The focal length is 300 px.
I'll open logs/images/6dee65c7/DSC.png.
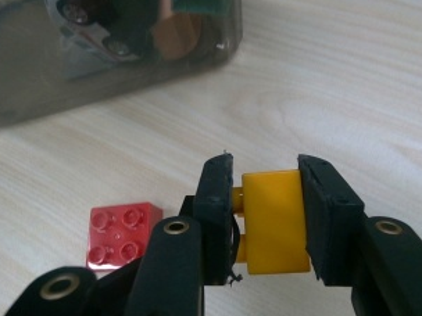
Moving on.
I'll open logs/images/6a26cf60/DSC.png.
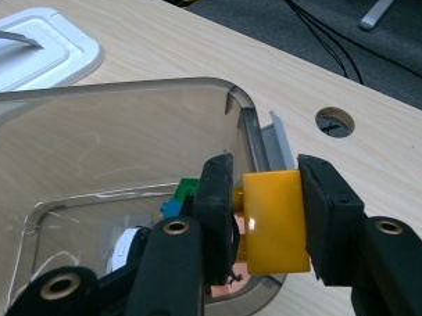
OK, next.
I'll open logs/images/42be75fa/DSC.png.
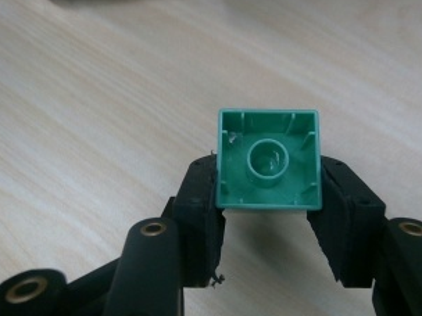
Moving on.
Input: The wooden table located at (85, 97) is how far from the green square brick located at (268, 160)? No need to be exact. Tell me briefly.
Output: Around 11 centimetres, point to point.
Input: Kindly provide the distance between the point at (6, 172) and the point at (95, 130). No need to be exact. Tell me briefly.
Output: Around 5 centimetres, point to point.
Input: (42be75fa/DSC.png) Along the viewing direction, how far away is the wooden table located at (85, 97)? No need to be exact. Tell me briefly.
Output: About 16 centimetres.
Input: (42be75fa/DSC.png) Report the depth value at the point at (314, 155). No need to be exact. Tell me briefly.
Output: Approximately 9 centimetres.
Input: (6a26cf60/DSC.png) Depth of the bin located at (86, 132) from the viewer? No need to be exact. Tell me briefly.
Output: Roughly 26 centimetres from the viewpoint.
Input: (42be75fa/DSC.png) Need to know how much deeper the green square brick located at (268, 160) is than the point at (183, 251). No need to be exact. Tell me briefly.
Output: 2 centimetres more distance.
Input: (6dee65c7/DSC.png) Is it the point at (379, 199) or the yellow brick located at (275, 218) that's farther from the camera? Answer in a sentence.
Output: The point at (379, 199) sits farther back.
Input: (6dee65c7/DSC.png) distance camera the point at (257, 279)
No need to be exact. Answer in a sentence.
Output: The point at (257, 279) sits about 15 centimetres away.
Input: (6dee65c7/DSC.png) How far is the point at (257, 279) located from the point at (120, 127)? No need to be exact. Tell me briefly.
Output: Close to 12 centimetres.
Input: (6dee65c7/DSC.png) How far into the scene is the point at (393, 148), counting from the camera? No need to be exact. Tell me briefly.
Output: Roughly 16 centimetres from the viewpoint.
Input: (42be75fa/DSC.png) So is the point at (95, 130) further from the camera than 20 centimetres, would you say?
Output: no
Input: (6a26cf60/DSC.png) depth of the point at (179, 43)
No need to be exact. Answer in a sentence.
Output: The depth is 45 centimetres.
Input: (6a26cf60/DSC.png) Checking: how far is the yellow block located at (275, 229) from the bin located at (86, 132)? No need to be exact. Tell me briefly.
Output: Somewhere around 21 centimetres.
